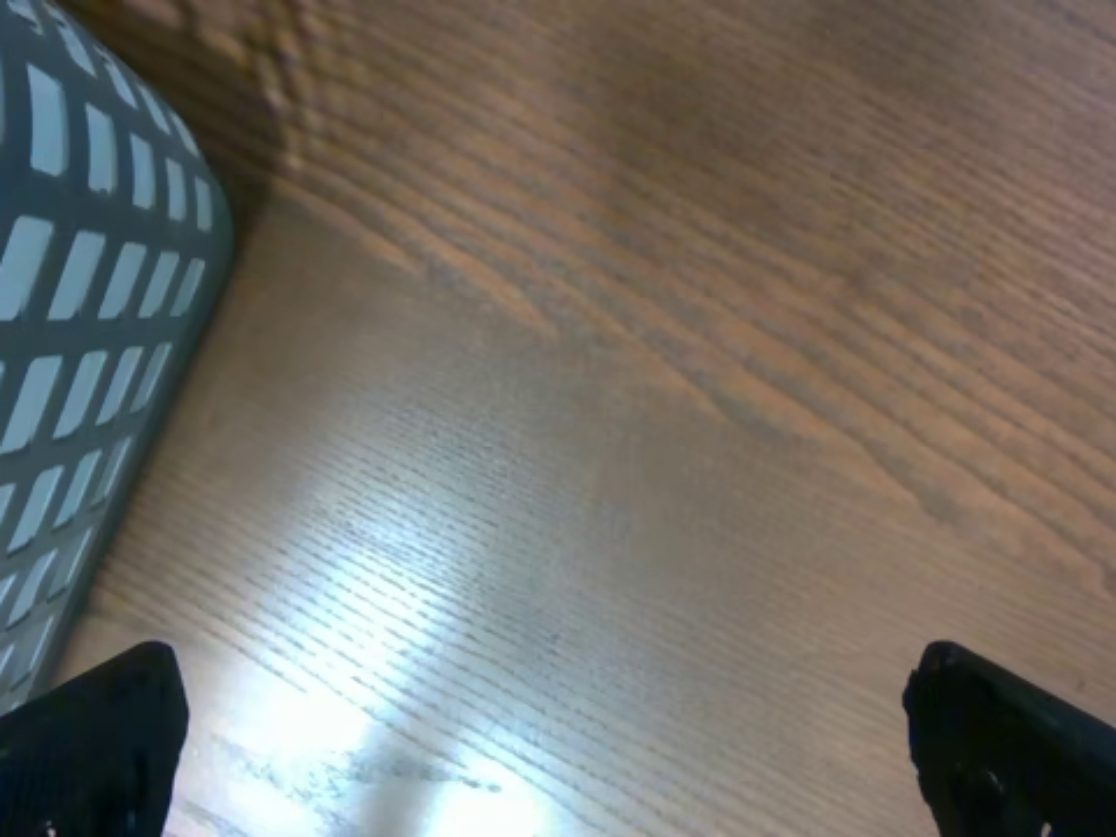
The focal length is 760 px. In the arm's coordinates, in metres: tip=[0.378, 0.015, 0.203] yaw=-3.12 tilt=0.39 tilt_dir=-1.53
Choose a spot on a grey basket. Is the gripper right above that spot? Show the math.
Grey basket: pixel (12, 229)
Where the gripper would land: (541, 467)
Offset right in the image ≈ -0.109 m
Offset up in the image ≈ 0.067 m
Image right, in the arm's axes = (cos(yaw), sin(yaw)) = (cos(-3.12), sin(-3.12)) = (-1.000, -0.022)
Image up, in the arm's axes = (-sin(yaw), cos(yaw)) = (0.022, -1.000)
Move = offset right × image right + offset up × image up = -0.109 × (-1.000, -0.022) + 0.067 × (0.022, -1.000) = (0.110, -0.065) m
New position = tip + move = (0.378, 0.015) + (0.110, -0.065) = (0.488, -0.050) m
Distance to move = √(0.110² + (-0.065)²) = 0.128 m
Lined up (within 0.02 m)? 0.128 ≥ 0.02, so no
